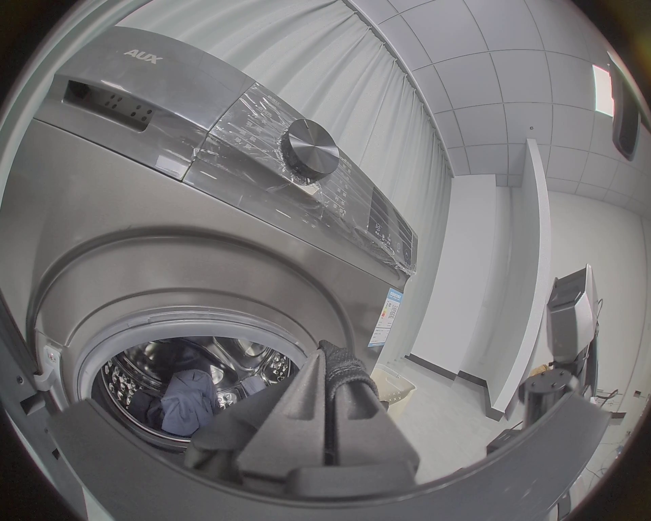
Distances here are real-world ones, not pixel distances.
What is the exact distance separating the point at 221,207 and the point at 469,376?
2.74m

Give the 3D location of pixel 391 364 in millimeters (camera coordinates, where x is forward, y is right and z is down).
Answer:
(1690, 726, 1163)

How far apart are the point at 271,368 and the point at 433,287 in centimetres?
223.6

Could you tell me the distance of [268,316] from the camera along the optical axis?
0.575 feet

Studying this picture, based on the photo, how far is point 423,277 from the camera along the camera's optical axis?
1.78 meters

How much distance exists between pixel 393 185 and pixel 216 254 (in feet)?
4.25

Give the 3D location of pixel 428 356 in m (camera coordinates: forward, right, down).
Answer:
(1.822, 1.282, 1.217)

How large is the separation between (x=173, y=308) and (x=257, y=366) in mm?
480

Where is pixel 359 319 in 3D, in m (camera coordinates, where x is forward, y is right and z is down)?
(0.261, 0.053, 0.094)

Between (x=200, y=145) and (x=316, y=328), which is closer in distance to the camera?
(x=200, y=145)

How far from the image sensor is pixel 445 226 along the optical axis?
82.91 inches

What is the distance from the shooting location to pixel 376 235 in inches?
9.30

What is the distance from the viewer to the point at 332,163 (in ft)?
0.53

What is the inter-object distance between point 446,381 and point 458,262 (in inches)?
57.06

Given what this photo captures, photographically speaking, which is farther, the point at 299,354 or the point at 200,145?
the point at 299,354

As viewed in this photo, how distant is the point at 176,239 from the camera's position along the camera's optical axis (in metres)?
0.11

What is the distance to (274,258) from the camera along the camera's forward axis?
0.17 meters

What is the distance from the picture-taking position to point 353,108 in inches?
33.33

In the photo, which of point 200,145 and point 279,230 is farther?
point 279,230

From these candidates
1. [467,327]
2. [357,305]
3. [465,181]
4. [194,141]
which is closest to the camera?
[194,141]

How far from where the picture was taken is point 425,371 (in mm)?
1673

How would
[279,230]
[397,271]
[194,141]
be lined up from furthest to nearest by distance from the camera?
[397,271] → [279,230] → [194,141]

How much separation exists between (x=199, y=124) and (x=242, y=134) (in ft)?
0.12
